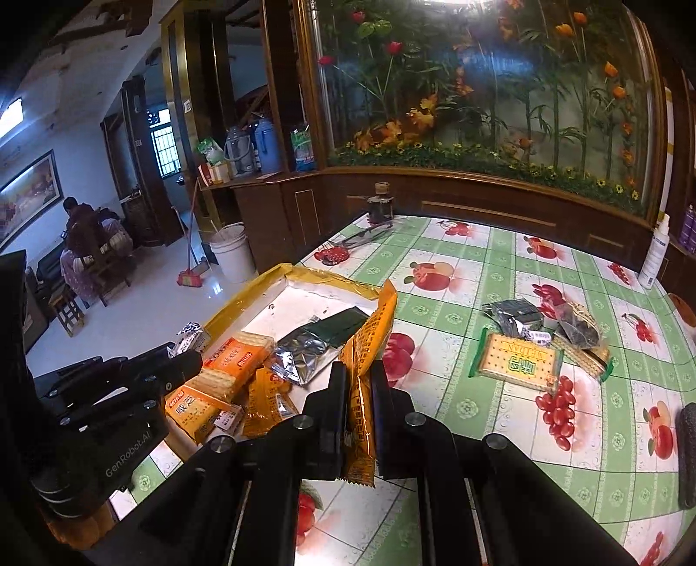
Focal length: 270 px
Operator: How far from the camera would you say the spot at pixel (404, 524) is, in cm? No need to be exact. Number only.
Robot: 16
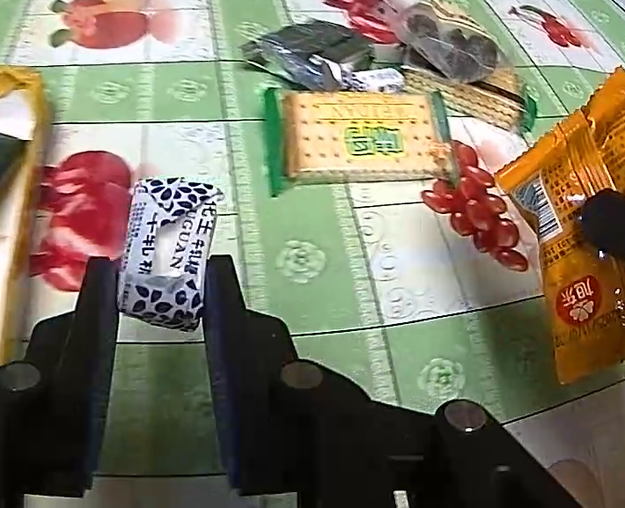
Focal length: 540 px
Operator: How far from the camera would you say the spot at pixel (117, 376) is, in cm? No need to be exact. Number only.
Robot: 21
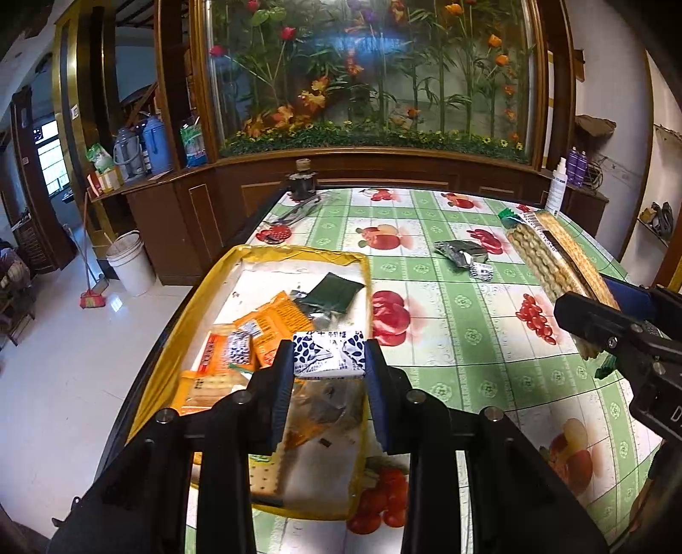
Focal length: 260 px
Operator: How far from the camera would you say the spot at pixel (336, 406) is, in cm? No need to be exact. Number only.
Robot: 17
